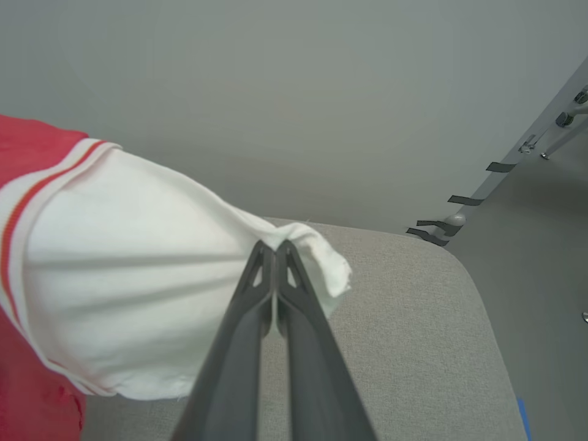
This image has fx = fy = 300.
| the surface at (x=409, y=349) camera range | 35.1 cm |
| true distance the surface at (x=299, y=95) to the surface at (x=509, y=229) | 99.8 cm |
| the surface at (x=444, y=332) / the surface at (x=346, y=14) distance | 42.6 cm |
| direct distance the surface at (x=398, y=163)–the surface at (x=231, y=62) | 35.3 cm |
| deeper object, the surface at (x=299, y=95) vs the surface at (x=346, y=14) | The surface at (x=299, y=95) |
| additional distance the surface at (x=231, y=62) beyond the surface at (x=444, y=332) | 7.8 cm |
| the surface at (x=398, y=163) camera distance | 59.4 cm |
